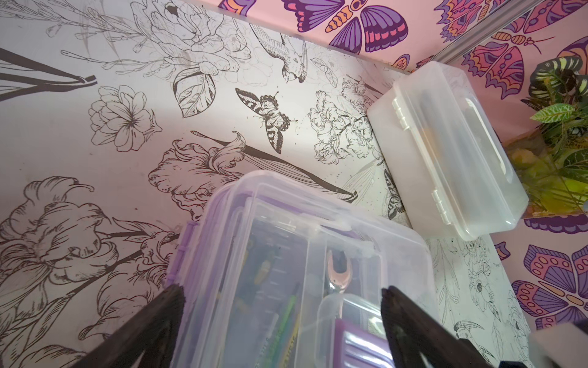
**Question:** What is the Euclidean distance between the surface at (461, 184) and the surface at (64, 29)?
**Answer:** Approximately 505 millimeters.

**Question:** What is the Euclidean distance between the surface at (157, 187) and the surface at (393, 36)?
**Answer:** Approximately 568 millimeters.

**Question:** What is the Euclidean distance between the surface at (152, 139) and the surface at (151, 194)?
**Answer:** Approximately 52 millimeters.

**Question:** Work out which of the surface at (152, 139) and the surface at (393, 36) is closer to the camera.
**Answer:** The surface at (152, 139).

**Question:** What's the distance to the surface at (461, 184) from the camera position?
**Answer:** Approximately 307 millimeters.

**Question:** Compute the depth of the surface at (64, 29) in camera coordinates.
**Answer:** Approximately 193 millimeters.

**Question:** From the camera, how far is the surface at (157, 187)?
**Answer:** Approximately 193 millimeters.

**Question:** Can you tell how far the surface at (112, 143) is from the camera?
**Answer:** Approximately 185 millimeters.

